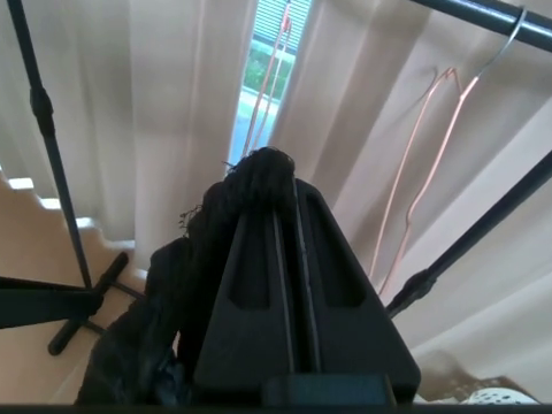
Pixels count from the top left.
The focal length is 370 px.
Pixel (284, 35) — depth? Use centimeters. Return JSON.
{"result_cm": 63.9}

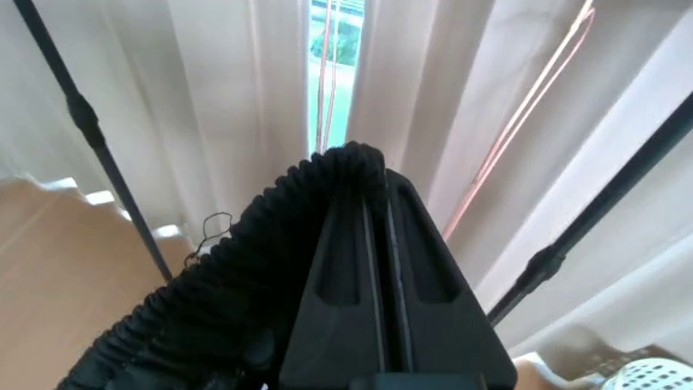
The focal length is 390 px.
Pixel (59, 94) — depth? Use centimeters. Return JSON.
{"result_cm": 101.3}

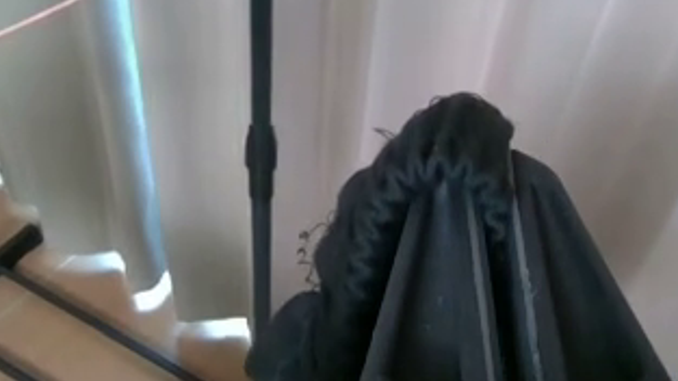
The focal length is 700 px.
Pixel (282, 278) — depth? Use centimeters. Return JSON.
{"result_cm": 128.0}

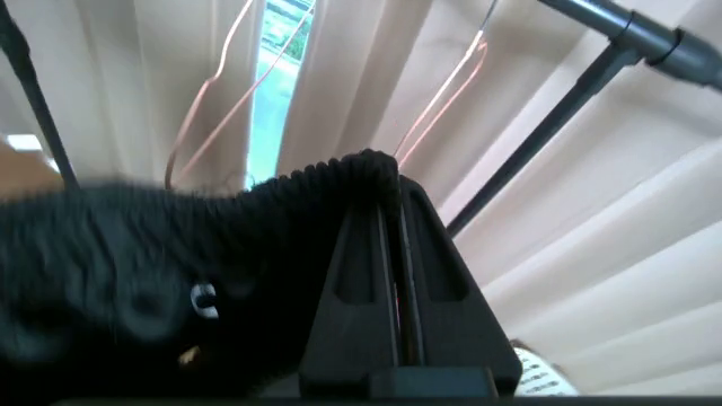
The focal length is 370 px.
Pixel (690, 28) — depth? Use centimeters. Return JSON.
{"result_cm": 48.9}

